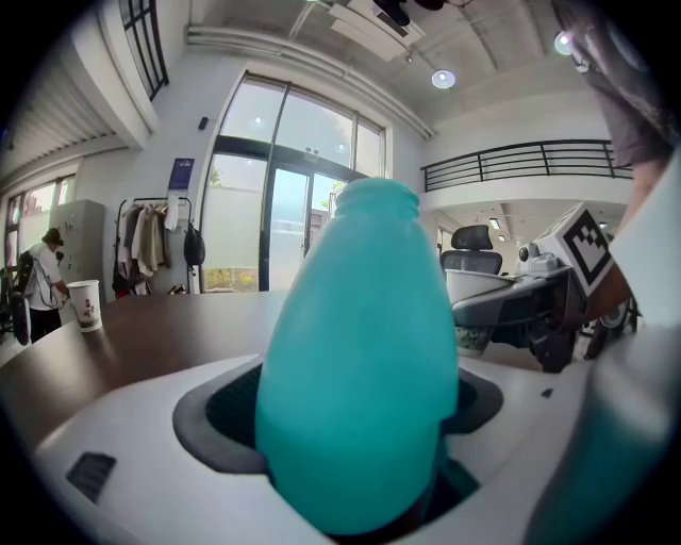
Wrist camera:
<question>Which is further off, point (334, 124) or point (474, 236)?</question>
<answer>point (334, 124)</answer>
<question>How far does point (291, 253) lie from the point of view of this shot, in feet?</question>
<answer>8.6</answer>
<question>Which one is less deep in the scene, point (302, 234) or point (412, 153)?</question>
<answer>point (302, 234)</answer>
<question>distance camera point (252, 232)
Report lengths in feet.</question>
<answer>7.4</answer>
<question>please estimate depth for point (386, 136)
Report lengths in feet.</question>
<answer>10.4</answer>
